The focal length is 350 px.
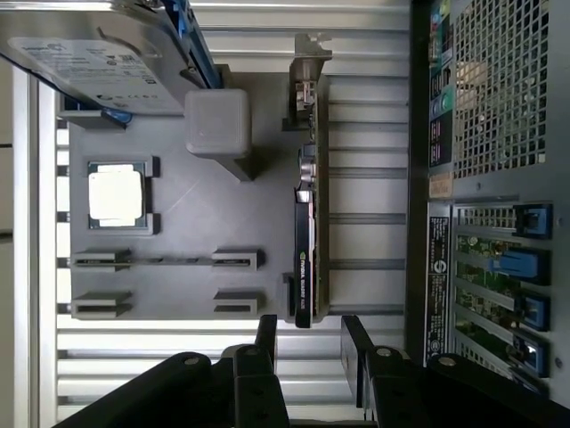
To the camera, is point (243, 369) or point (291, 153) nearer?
point (243, 369)

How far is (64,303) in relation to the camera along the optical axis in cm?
30.1

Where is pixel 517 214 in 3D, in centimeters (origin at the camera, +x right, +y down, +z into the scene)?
(11.4, -0.2, 17.1)

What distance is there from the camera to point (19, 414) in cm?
30.4

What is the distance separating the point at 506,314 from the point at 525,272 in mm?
55

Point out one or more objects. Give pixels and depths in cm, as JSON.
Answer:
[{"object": "grey holder tray", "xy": [240, 232], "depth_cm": 29.5}, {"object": "memory stick", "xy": [165, 262], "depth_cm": 28.1}, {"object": "gpu", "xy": [307, 223], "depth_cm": 22.1}, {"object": "CPU chip", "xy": [117, 197], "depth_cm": 27.8}, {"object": "hard drive", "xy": [98, 53], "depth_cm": 18.3}, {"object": "grey block", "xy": [217, 124], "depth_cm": 15.5}]

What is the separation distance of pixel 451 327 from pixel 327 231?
12.6 centimetres

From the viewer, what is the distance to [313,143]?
0.740ft

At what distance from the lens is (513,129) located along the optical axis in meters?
0.177

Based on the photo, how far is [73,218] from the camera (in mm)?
293

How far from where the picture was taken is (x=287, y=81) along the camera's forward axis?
0.295 metres

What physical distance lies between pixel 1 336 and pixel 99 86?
1321 millimetres

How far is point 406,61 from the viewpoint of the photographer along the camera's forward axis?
0.298 m

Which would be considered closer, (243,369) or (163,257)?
(243,369)

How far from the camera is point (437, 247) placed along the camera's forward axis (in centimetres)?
28.3

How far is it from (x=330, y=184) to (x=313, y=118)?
0.086 m

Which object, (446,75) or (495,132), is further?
(446,75)

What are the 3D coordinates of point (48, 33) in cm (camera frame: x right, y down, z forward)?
(-11.3, -8.8, 16.6)
